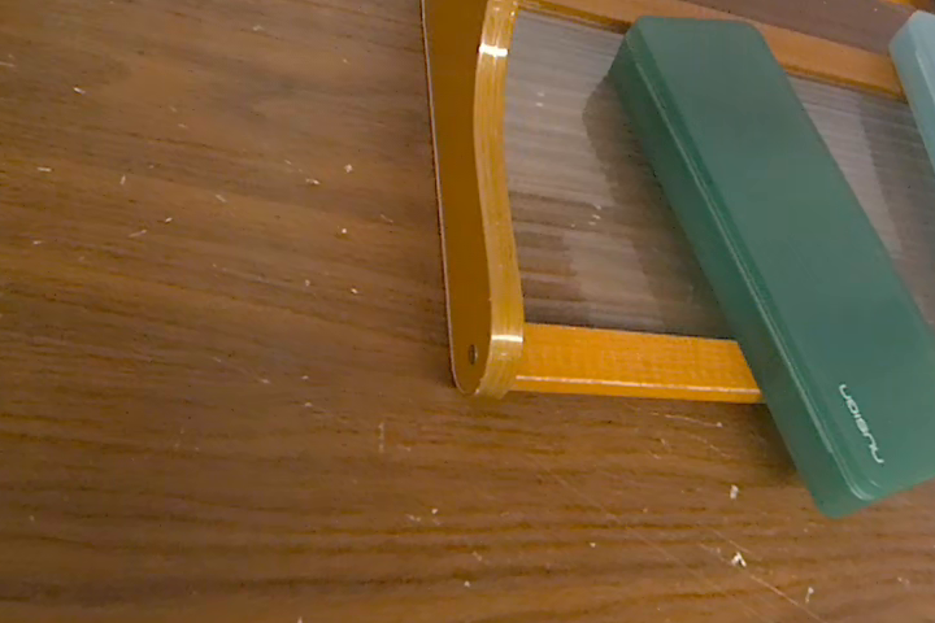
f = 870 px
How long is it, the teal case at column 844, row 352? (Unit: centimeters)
19.3
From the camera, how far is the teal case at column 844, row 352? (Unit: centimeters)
30.6
